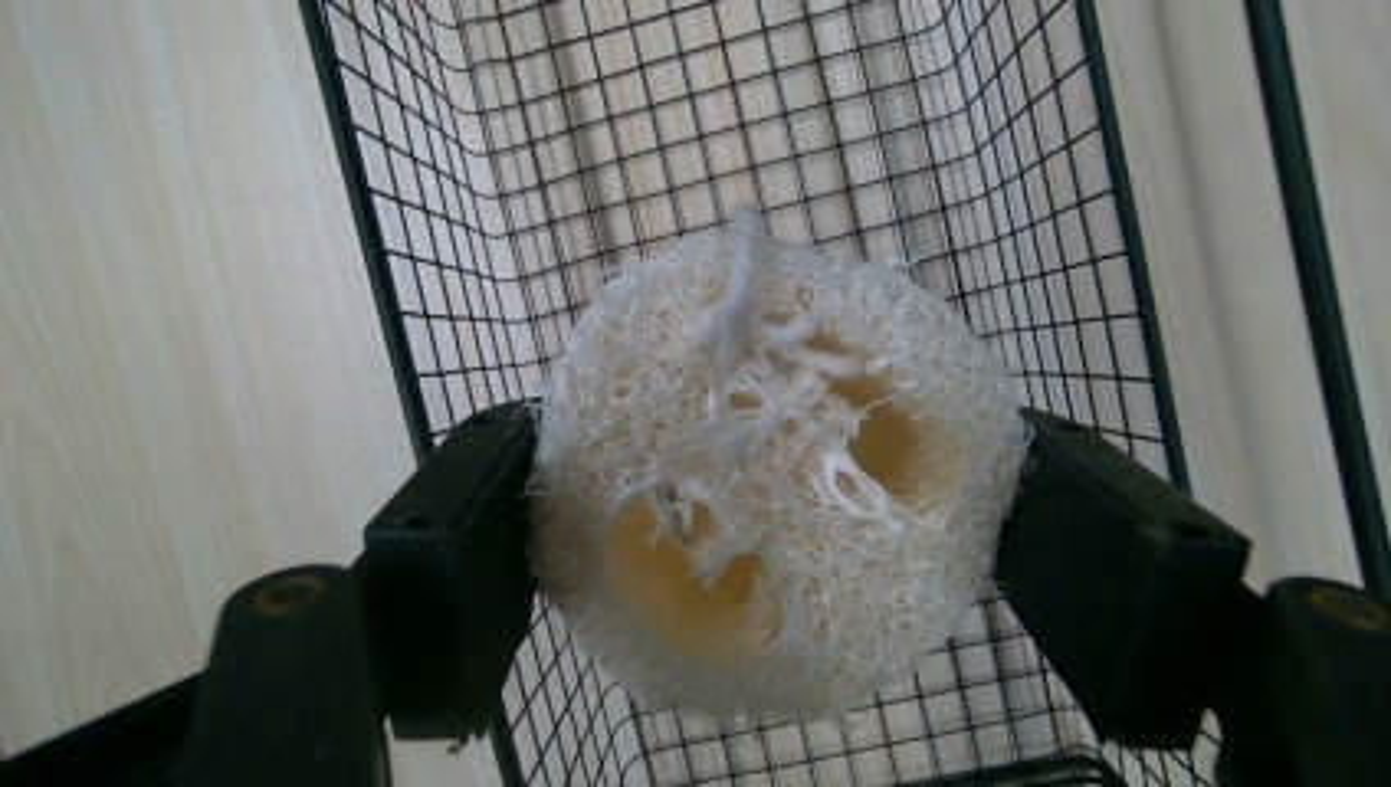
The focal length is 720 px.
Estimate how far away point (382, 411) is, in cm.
22.9
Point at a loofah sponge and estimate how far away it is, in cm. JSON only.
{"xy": [779, 454], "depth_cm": 6.9}
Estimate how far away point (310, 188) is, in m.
0.225
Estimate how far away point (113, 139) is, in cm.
22.8
